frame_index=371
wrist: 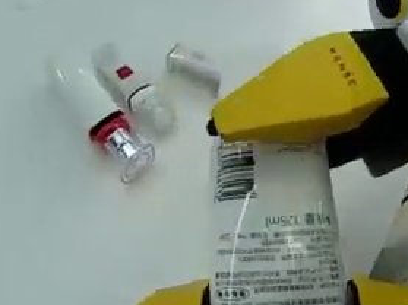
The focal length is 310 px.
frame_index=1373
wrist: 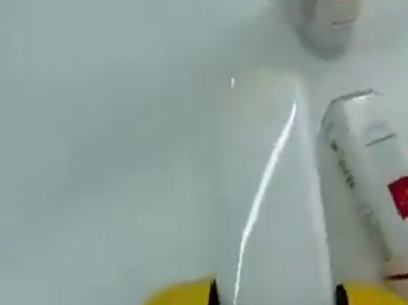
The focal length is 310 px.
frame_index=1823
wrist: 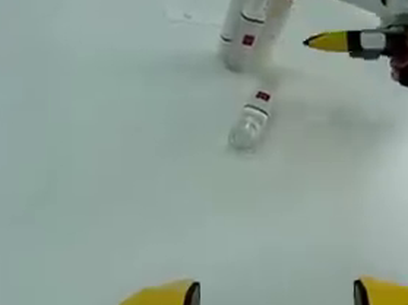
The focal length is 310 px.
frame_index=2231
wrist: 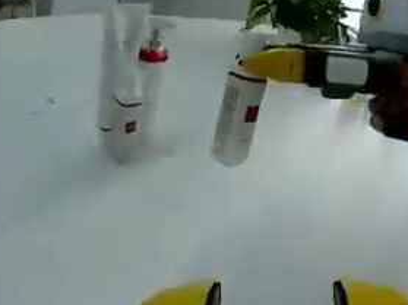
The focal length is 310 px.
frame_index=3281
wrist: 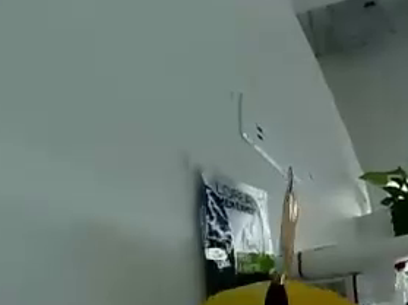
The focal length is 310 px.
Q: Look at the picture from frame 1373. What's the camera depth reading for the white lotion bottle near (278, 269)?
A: 94 mm
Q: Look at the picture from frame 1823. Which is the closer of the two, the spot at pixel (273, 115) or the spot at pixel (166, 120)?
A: the spot at pixel (166, 120)
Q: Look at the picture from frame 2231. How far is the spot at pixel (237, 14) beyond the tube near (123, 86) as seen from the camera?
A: 2282 mm
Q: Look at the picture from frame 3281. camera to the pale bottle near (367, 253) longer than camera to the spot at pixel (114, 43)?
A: yes
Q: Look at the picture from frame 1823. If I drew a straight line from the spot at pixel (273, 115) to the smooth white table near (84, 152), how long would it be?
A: 223 mm
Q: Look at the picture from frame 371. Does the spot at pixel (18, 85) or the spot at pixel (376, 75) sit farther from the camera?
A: the spot at pixel (18, 85)
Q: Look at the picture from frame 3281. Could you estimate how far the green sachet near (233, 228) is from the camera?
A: 249 mm
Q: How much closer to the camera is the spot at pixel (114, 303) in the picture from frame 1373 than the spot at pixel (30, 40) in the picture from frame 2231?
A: 530 mm
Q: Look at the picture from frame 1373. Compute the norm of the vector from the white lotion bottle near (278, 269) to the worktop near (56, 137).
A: 145 mm
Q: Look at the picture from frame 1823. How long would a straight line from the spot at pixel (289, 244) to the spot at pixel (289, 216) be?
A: 29 mm
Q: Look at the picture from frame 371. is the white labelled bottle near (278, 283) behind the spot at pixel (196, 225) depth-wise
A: no
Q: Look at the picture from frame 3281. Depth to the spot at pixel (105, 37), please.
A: 179 mm
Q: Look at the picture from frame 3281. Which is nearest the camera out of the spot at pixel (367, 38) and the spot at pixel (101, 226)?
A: the spot at pixel (101, 226)
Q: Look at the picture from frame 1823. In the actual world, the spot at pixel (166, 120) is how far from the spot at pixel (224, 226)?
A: 132 mm
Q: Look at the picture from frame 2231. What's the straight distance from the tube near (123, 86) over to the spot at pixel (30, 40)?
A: 530 mm
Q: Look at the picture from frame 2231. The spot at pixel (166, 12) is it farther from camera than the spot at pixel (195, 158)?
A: yes
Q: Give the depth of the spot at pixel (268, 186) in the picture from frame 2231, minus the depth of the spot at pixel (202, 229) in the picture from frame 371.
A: 160 mm
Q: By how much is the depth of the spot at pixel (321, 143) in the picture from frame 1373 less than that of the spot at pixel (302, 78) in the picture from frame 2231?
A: 77 mm
